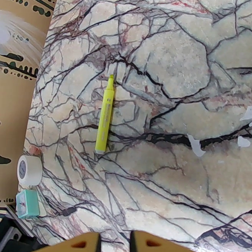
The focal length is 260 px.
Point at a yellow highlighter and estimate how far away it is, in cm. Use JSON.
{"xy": [106, 114], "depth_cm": 38.7}
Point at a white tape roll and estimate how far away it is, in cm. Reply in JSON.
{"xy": [29, 168], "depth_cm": 51.0}
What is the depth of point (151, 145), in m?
0.322
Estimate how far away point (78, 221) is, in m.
0.395
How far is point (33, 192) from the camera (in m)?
0.522
